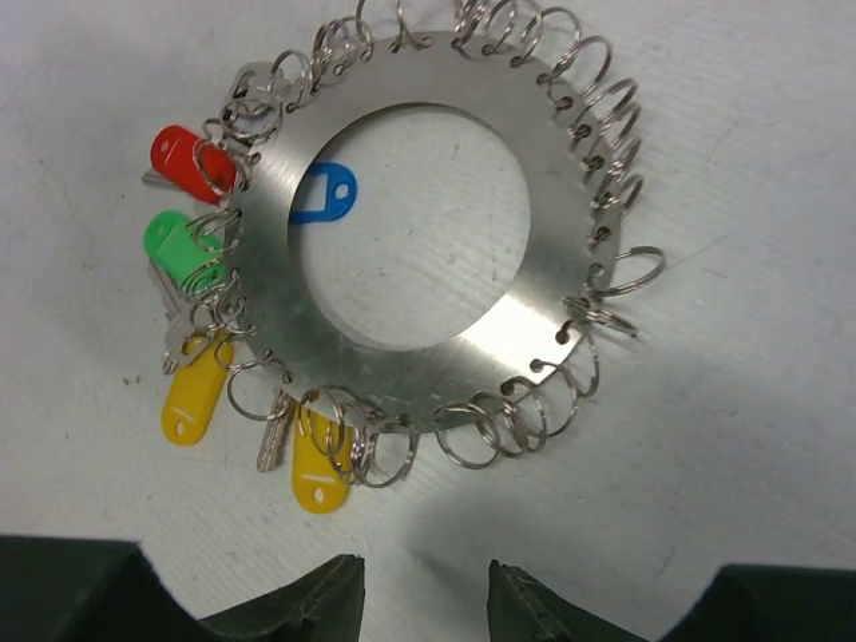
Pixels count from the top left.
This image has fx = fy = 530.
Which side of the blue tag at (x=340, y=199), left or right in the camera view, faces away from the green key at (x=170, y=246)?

Right

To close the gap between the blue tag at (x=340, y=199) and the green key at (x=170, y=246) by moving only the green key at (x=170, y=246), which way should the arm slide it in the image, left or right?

Right

